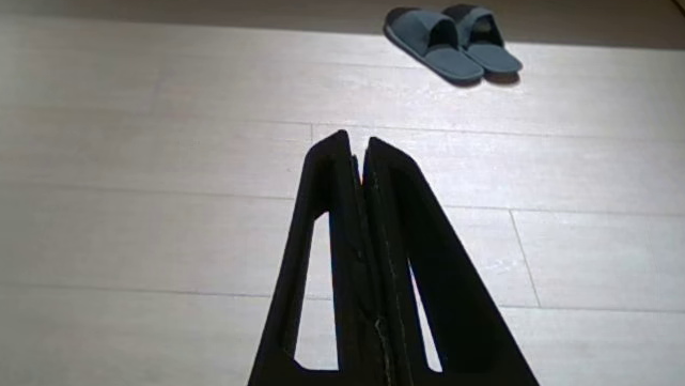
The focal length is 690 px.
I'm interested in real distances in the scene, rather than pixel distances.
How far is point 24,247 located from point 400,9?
937 mm

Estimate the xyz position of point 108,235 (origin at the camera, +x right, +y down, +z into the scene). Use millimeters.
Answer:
(-338, 61, 975)

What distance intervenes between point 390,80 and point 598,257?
51.5cm

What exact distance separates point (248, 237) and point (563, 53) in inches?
33.17

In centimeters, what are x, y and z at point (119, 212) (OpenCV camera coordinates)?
(-33.4, 2.8, 100.9)

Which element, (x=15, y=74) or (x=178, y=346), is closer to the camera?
(x=178, y=346)

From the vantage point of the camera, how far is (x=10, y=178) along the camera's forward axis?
40.89 inches

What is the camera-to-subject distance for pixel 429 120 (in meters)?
1.256

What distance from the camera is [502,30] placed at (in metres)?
1.516

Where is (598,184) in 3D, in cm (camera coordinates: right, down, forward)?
(42.4, -1.5, 117.0)

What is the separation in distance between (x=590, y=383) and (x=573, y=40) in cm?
87.4

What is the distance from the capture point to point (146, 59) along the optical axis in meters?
1.313

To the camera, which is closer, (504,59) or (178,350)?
(178,350)

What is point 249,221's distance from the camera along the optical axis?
1.023 meters

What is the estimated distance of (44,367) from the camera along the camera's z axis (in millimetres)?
811

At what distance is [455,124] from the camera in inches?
49.34

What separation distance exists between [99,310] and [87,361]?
0.078 m

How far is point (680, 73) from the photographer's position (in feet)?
4.765

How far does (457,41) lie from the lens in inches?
55.82

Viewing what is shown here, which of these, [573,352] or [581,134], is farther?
[581,134]

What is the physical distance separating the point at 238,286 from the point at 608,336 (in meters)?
0.501
